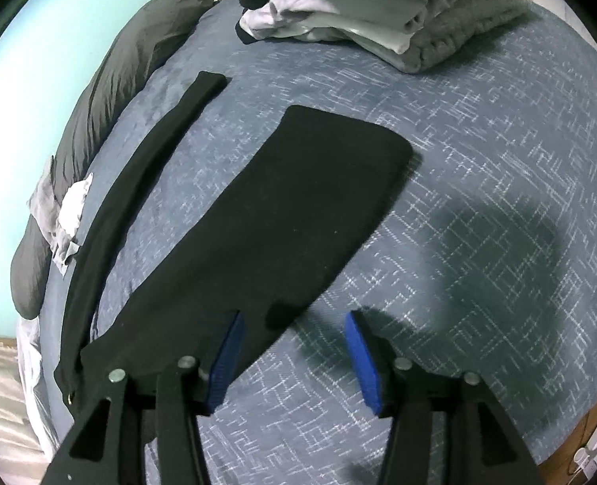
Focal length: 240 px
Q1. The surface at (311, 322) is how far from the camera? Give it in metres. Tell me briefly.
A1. 0.135 metres, roughly.

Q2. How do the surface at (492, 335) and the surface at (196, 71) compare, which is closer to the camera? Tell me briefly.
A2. It looks like the surface at (492, 335) is nearer.

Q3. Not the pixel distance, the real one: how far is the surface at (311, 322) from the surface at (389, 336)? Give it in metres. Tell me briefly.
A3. 0.046 metres or so.

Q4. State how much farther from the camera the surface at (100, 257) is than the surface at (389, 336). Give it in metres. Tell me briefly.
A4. About 0.207 metres further away.

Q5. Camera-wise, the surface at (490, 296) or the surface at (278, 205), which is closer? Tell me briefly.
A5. Closer: the surface at (490, 296)

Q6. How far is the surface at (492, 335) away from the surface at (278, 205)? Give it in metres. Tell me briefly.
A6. Best guess: 0.149 metres.

